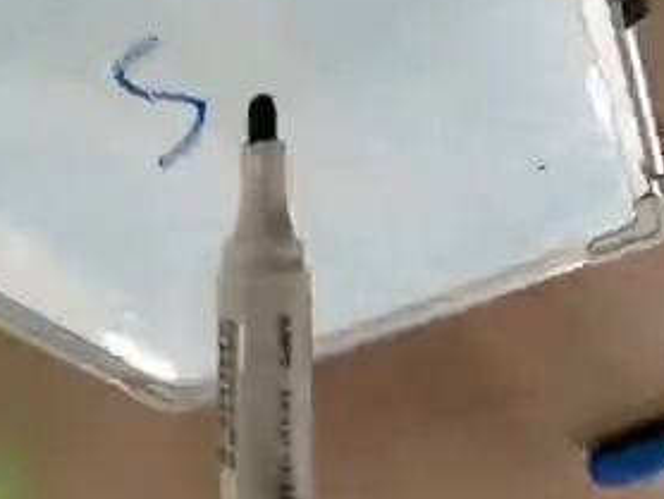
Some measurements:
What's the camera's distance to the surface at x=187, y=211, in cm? 38.6 centimeters.
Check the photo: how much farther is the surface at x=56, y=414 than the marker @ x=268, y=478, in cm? 40.5 centimeters.
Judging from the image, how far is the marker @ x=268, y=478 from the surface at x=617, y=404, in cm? 61.2 centimeters.
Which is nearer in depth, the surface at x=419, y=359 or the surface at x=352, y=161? The surface at x=352, y=161.
